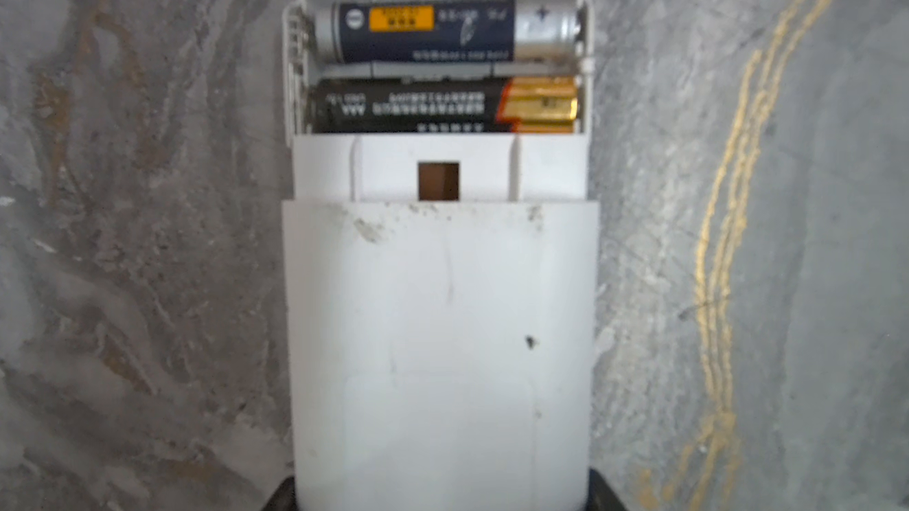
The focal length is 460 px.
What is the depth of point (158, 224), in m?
0.10
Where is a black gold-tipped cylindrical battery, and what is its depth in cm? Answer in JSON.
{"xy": [412, 104], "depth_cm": 7.8}
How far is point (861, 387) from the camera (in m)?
0.09
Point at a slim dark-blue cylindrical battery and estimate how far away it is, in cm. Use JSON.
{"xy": [428, 29], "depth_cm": 7.6}
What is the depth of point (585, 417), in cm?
8.1
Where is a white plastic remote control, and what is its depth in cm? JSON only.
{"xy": [439, 367], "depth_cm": 7.7}
